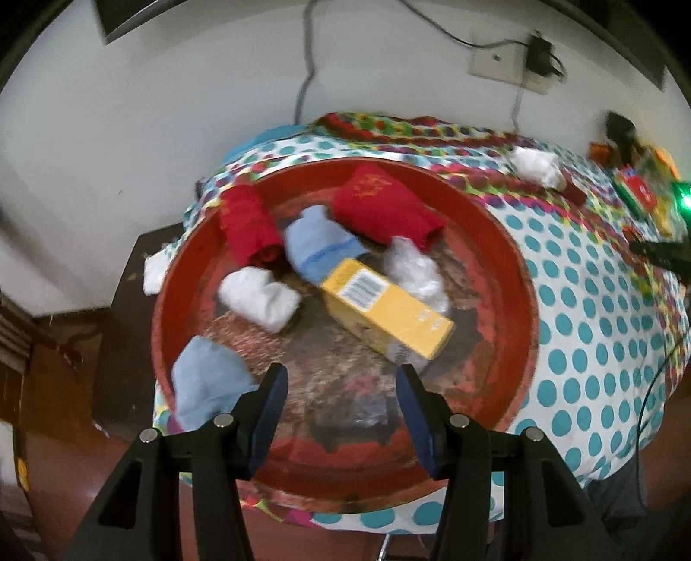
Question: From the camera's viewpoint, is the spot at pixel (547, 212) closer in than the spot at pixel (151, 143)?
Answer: yes

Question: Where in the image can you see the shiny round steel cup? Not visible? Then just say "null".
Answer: null

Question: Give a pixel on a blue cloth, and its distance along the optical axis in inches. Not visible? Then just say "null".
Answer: (207, 383), 6.1 inches

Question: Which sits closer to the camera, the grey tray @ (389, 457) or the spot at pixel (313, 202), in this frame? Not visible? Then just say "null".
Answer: null

